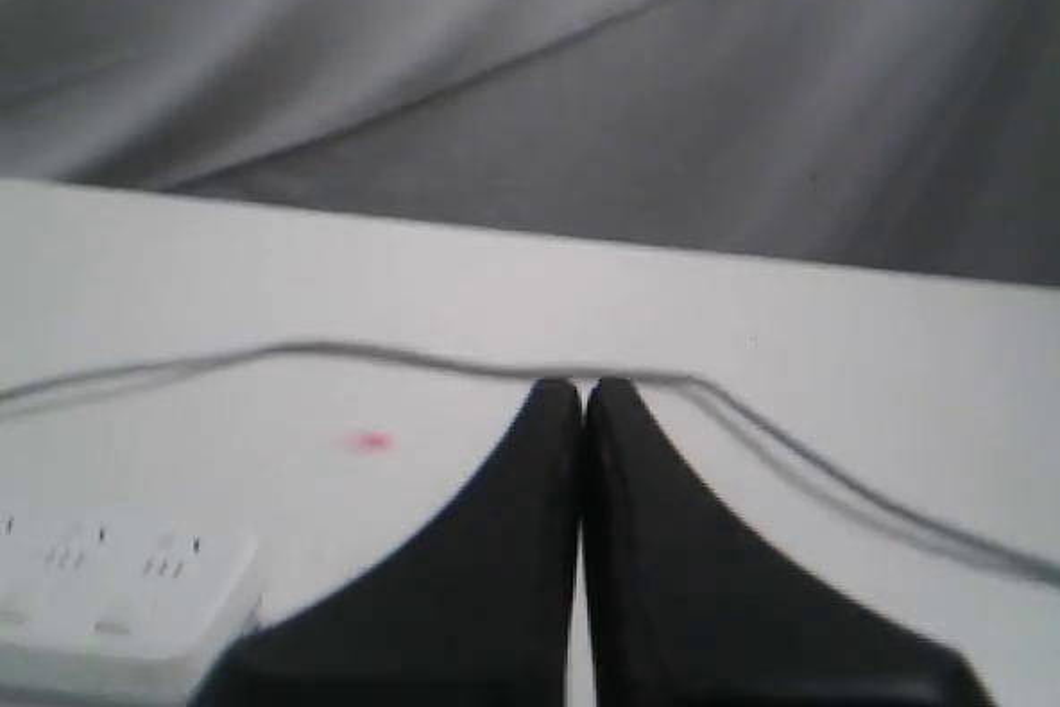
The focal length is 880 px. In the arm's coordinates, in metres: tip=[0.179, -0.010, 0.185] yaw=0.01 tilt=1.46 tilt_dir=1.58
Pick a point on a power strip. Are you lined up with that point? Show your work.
Power strip: at (120, 604)
Where the gripper would land if it went straight down: below the picture
Gap right in the picture: about -0.170 m
Gap up in the picture: about 0.152 m
Picture right, in the arm's axes = (cos(yaw), sin(yaw)) = (cos(0.01), sin(0.01)) = (1.000, 0.010)
Picture up, in the arm's axes = (-sin(yaw), cos(yaw)) = (-0.010, 1.000)
Move = gap right * picture right + gap up * picture up = -0.170 * (1.000, 0.010) + 0.152 * (-0.010, 1.000) = (-0.172, 0.150) m
Goal = tip + move = (0.179, -0.010) + (-0.172, 0.150) = (0.007, 0.140) m
Distance to move = sqrt((-0.172)^2 + 0.150^2) = 0.228 m
Lined up (within 0.02 m)? 0.228 >= 0.02, so no
